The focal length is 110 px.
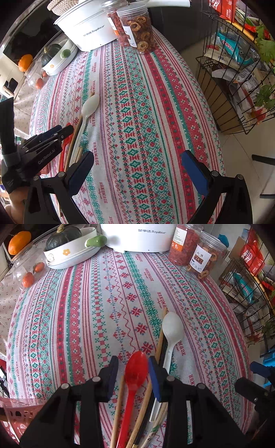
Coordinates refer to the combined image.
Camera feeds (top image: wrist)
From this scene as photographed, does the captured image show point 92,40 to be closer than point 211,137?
No

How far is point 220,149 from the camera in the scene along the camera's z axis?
0.120 m

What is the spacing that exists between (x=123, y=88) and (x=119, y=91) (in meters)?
0.010

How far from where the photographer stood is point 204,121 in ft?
0.441

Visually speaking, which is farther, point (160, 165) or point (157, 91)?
point (157, 91)

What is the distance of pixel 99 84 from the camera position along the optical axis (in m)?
0.211

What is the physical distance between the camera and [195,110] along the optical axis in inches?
5.59

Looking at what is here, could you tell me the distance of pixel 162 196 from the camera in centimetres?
11.9

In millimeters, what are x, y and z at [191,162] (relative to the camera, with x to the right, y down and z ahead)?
(50, 39, 85)

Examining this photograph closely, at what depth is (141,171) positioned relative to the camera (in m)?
0.140

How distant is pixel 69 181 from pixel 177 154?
0.424 ft

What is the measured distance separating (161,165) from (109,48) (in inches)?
12.42

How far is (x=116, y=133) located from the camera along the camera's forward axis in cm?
16.8

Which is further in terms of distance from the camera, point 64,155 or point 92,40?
point 92,40

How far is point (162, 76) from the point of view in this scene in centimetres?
17.7

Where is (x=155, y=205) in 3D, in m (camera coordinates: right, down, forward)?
(0.024, 0.120, 0.116)

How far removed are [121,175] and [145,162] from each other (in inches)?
1.69
